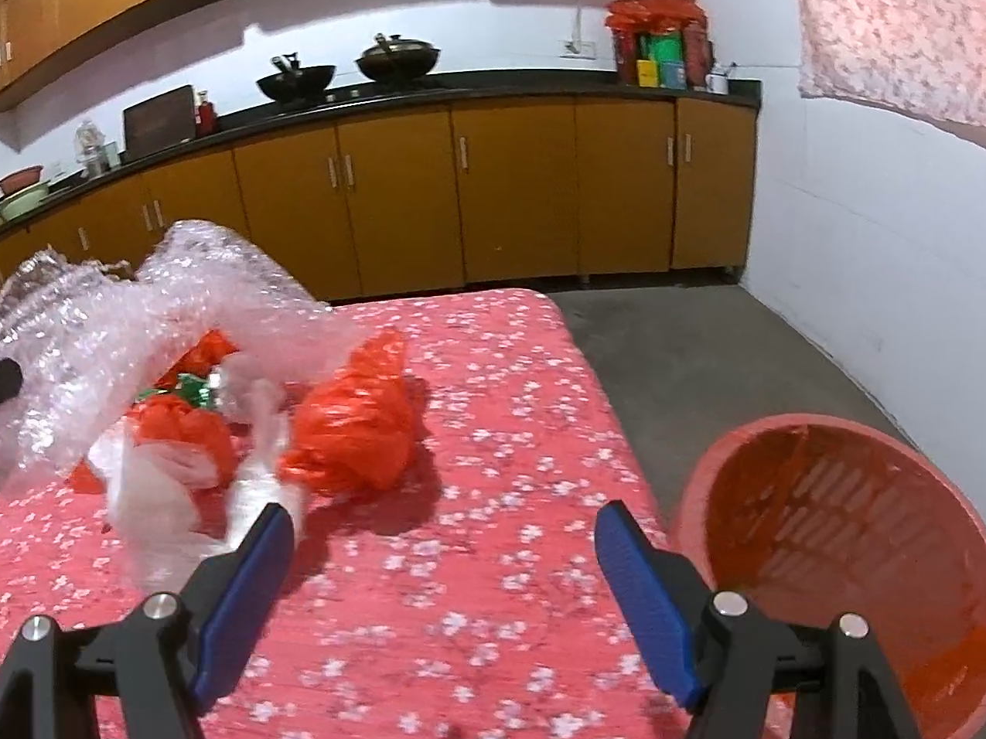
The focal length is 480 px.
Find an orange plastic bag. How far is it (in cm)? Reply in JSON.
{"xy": [352, 430], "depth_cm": 23.6}
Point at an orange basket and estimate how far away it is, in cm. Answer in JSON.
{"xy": [820, 518], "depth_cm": 30.0}
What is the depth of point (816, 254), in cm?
117.1
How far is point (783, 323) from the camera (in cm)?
139.5
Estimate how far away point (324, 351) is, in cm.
30.1
